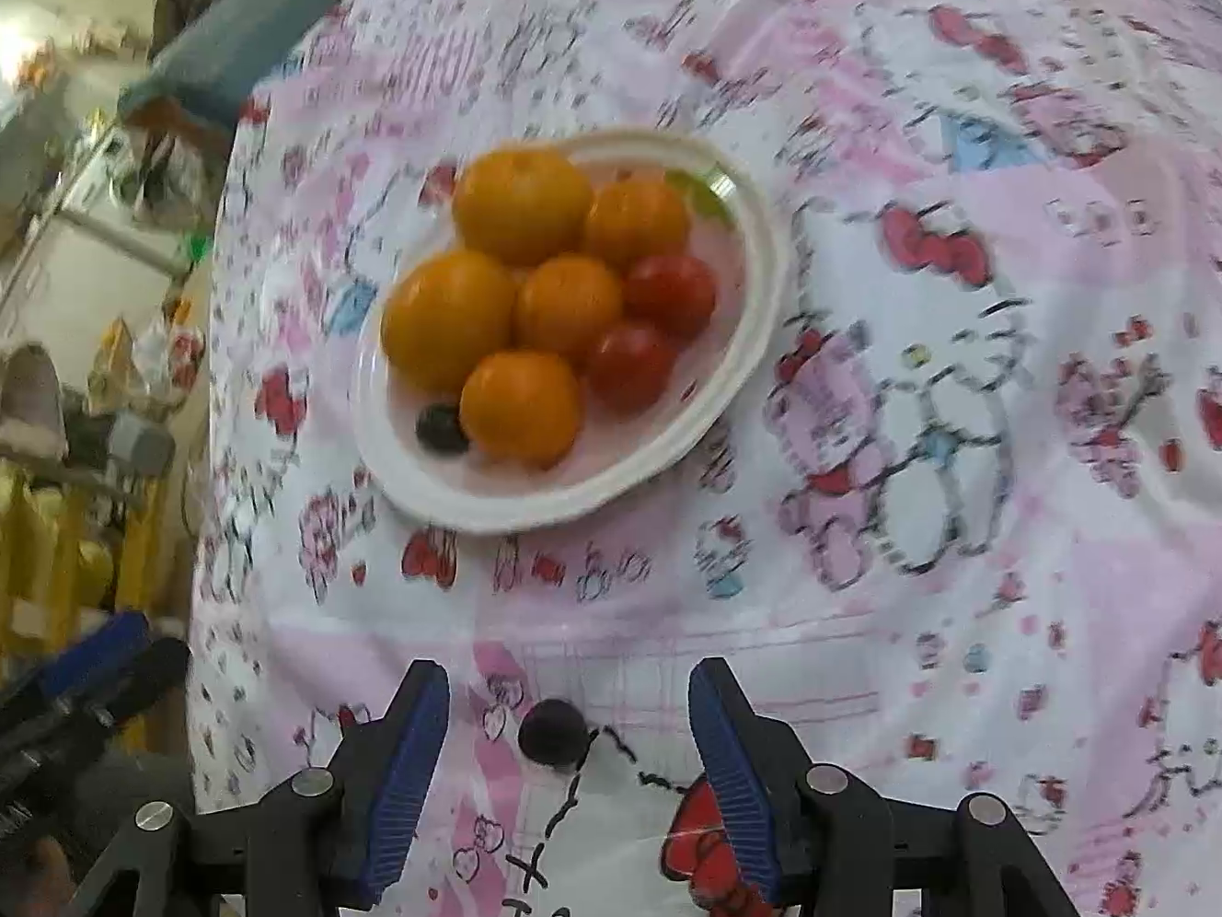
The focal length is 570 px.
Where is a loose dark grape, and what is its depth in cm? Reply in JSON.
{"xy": [553, 732], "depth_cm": 17.9}
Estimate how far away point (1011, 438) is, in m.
0.128
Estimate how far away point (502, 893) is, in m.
0.168
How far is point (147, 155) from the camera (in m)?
0.612
